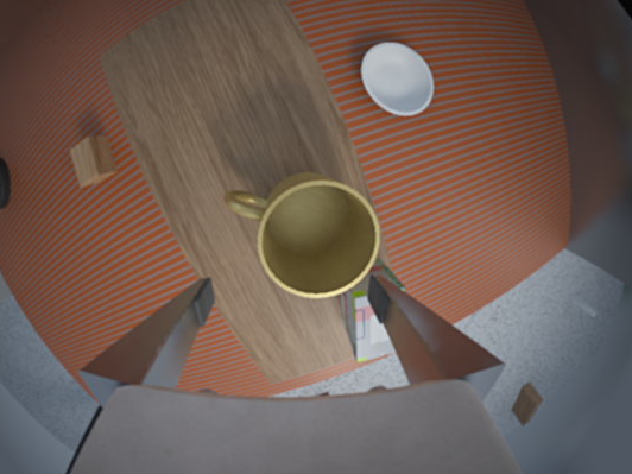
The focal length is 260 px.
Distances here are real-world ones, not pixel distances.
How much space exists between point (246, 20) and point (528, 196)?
0.447m

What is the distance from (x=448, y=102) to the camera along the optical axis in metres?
0.249

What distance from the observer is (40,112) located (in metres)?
0.167

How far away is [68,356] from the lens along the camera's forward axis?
0.287 metres

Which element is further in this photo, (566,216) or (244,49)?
(566,216)

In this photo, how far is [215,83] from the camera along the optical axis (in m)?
0.213

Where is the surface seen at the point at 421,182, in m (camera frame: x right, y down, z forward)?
(0.122, -0.064, 0.276)

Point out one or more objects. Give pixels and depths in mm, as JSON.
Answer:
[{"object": "box", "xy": [365, 320], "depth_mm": 235}, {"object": "mug", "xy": [311, 233], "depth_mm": 273}, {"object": "block", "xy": [93, 160], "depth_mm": 180}, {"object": "bowl", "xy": [397, 79], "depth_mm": 232}]

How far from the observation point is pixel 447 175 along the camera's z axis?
27.7 centimetres

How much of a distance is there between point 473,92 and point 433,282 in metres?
0.259

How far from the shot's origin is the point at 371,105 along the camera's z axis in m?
0.242

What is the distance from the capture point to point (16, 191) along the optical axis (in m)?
0.187

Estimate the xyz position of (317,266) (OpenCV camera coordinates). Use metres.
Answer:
(0.002, 0.029, 0.249)

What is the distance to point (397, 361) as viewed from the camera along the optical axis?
48.20 inches

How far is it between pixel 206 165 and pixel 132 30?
8.07 inches

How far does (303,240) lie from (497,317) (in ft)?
5.211

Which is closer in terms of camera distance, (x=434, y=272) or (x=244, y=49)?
(x=244, y=49)
